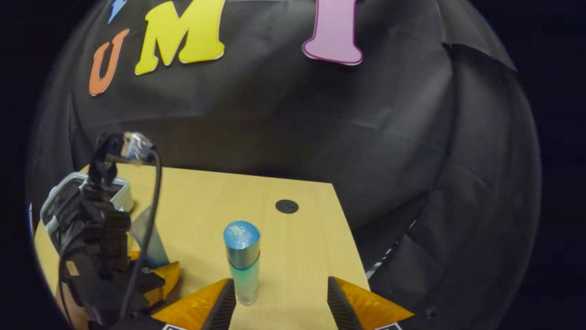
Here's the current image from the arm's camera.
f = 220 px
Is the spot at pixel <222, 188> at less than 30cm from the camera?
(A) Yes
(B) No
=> B
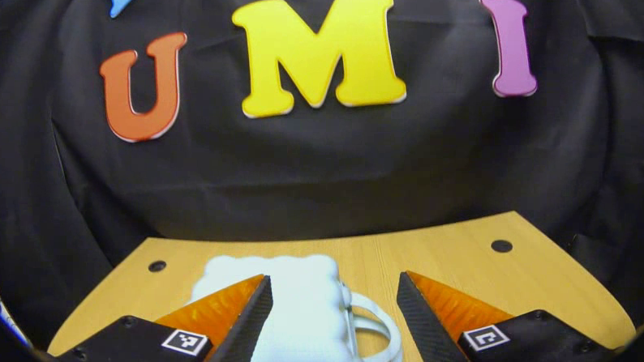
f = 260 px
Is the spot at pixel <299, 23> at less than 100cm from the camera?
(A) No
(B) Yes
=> B
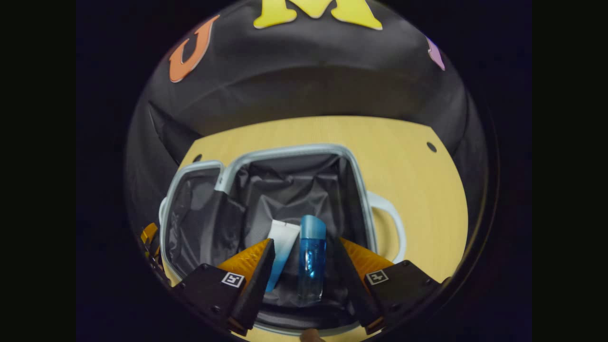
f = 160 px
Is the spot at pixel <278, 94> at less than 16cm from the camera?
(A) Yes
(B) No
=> B
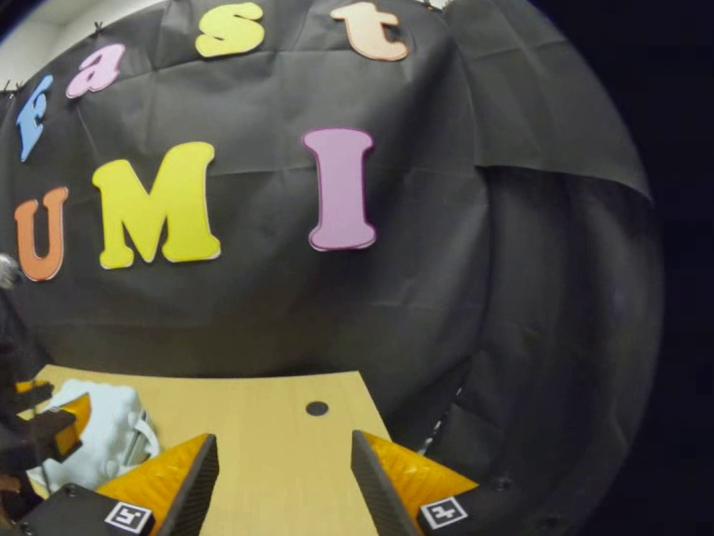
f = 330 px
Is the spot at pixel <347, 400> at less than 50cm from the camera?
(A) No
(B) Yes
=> A
